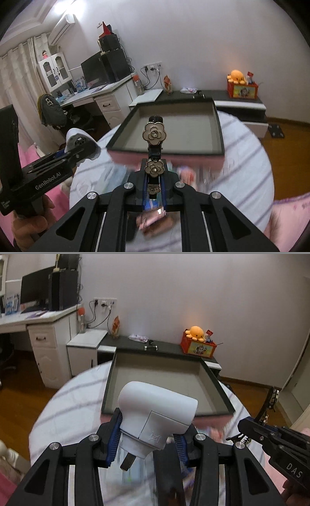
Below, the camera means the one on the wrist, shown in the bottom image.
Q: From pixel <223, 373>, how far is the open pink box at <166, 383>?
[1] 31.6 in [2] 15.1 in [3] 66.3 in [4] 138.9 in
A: 3
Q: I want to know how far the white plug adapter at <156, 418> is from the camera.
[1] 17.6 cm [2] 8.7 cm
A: 2
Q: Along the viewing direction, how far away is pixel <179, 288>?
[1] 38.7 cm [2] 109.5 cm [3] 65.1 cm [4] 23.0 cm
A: 2
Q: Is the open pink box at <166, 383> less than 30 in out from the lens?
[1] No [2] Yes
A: 2
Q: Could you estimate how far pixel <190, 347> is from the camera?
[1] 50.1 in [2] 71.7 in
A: 1
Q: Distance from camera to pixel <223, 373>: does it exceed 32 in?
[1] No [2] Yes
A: 2
